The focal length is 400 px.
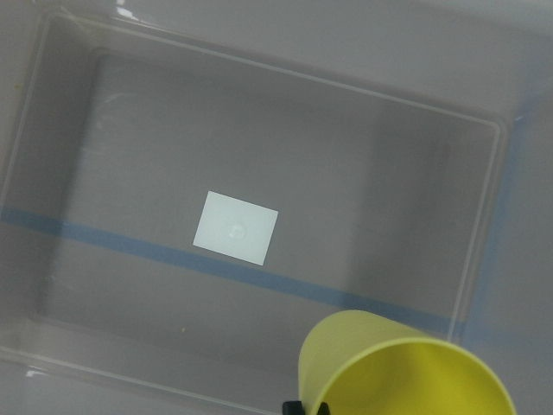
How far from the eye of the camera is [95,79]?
0.809 ft

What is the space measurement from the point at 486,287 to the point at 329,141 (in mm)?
126

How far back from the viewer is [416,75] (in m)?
0.24

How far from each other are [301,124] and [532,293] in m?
0.15

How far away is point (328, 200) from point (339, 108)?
57mm

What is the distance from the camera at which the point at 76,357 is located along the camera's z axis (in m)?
0.24

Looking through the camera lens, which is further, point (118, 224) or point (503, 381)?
point (118, 224)

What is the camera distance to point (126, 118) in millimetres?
247

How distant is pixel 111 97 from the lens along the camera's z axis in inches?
9.72

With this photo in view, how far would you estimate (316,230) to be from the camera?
0.25m

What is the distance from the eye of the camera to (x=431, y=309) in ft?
0.82

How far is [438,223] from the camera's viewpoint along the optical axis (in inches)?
9.88

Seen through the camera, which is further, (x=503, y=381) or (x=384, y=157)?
(x=384, y=157)

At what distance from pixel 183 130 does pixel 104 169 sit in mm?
54

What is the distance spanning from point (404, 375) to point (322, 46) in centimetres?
18.7

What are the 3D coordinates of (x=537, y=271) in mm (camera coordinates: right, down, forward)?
(129, 30, 199)

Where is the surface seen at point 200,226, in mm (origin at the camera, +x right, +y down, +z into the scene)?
(-47, 10, 248)

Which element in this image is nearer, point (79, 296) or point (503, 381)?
point (503, 381)

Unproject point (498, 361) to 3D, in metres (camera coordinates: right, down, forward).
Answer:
(0.116, 0.080, 0.210)

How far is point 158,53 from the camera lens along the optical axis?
24.8cm

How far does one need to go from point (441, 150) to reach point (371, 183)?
0.05 m
